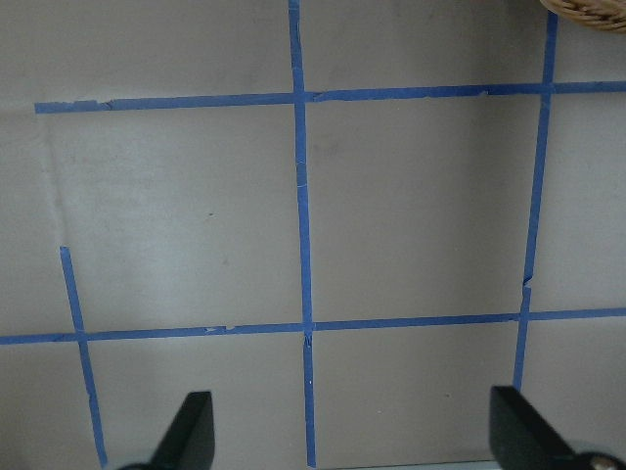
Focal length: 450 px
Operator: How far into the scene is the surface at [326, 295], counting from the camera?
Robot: Roughly 48.8 cm
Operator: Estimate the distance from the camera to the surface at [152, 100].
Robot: Roughly 42.9 cm
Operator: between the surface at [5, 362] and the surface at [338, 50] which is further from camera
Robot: The surface at [5, 362]
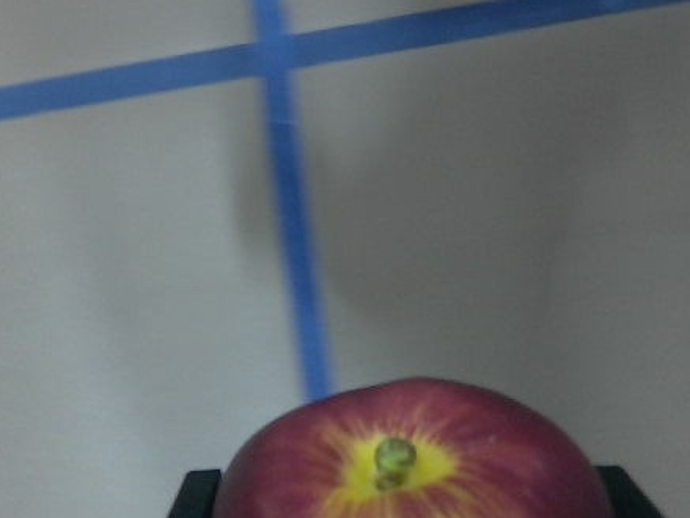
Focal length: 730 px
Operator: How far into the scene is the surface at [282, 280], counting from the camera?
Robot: Roughly 23.6 cm
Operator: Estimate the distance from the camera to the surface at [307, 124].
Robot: Roughly 22.3 cm
